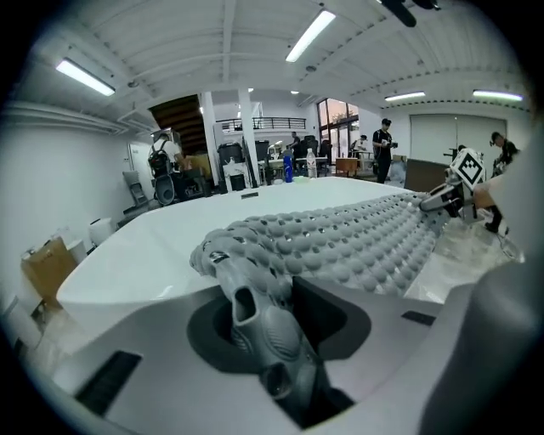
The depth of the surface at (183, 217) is 671 mm.
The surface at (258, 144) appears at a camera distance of 2755 mm.
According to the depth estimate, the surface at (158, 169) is 1493 mm from the camera.
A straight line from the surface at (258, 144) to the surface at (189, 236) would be 2745 mm long.
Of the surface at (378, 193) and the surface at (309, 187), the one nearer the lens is the surface at (378, 193).
